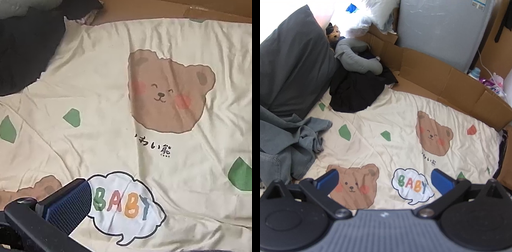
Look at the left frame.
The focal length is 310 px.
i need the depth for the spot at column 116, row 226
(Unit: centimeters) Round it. 56 cm from the camera.
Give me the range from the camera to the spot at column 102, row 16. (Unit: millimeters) Its depth is about 843 mm.
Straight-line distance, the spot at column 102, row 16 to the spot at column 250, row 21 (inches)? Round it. Just about 16 in.
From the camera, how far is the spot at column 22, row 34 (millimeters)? About 780 mm.
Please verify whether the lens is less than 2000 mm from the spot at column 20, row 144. yep
